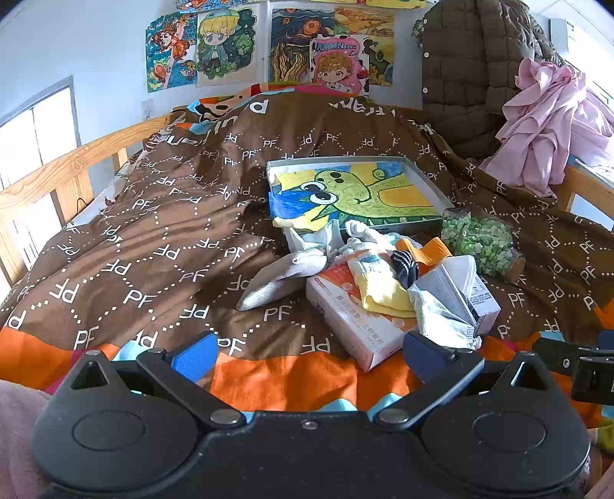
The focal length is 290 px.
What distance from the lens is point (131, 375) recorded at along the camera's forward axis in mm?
78

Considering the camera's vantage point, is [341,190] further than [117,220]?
Yes

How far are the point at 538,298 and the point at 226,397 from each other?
17.99 inches

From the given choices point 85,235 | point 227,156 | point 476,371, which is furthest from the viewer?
point 227,156

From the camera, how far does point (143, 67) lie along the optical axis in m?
0.921

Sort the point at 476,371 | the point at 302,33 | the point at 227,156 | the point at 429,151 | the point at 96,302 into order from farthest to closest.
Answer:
the point at 302,33 → the point at 429,151 → the point at 227,156 → the point at 96,302 → the point at 476,371

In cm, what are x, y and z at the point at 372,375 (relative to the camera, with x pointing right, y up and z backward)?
(6.6, -11.8, -28.8)

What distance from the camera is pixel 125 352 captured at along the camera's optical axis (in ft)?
0.754

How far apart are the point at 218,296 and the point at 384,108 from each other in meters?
0.777

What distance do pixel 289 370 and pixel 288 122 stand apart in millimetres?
661

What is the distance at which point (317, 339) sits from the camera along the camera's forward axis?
32.2 centimetres

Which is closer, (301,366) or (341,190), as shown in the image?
(301,366)

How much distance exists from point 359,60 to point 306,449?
1.331 metres

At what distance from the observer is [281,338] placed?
31.0cm

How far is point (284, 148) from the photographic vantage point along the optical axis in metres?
0.678

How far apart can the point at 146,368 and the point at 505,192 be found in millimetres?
677

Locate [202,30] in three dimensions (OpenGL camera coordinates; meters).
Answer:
(-0.473, 1.024, -0.866)

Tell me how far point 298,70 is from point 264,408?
4.052ft

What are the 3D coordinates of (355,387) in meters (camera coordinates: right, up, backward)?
(0.045, -0.123, -0.268)

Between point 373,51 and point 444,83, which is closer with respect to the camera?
point 444,83

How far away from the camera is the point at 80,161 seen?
1.499 ft

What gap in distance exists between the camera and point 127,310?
0.824ft

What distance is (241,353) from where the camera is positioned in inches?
11.63
